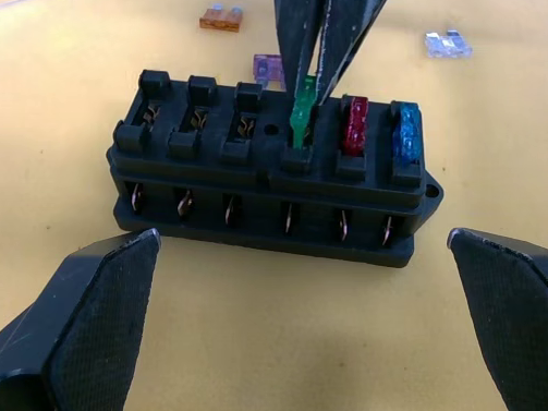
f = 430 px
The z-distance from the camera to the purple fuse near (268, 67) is 19.4cm.
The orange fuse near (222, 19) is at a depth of 21.4cm.
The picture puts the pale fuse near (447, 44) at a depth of 21.1cm.
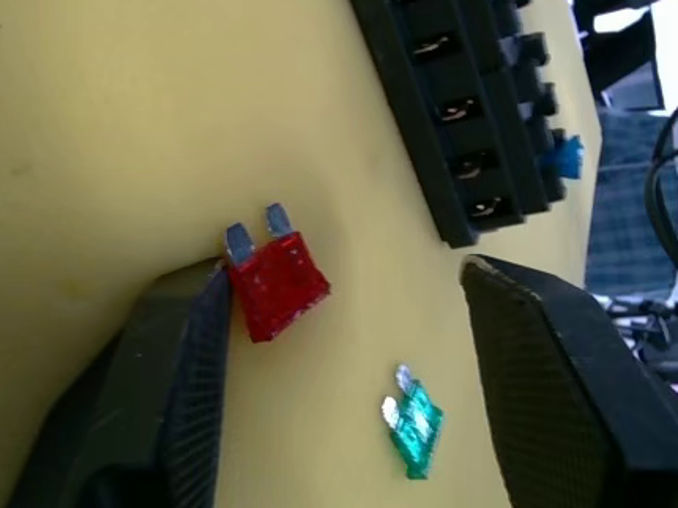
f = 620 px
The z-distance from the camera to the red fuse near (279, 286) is 10.3cm.
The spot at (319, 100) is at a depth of 13.4cm.
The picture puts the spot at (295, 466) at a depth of 10.5cm.
